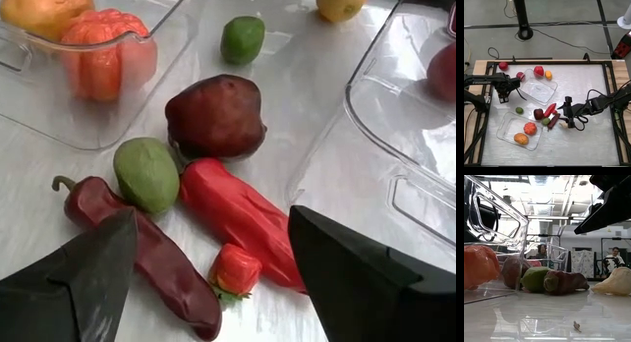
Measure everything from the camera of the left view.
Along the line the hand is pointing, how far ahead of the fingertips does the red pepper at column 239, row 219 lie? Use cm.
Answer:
9.2 cm
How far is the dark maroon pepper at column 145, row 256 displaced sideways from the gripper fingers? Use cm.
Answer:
3.2 cm left
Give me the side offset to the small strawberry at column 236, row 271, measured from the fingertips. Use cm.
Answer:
2.2 cm right
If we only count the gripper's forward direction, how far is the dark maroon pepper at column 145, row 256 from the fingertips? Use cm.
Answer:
5.7 cm
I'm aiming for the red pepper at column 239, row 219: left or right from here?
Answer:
right
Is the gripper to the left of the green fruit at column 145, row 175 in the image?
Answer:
no
